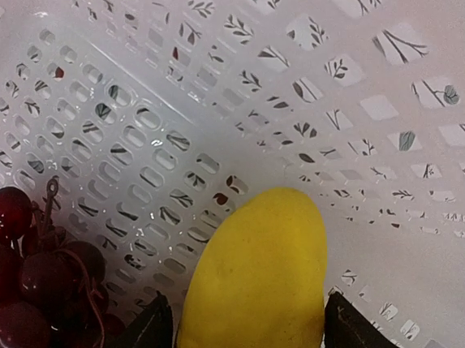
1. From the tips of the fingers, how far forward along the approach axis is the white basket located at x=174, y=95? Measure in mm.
45
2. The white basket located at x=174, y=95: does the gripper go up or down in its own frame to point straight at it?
up
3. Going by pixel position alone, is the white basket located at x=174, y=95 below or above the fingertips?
above
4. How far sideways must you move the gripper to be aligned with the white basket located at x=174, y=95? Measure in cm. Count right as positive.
-2.9
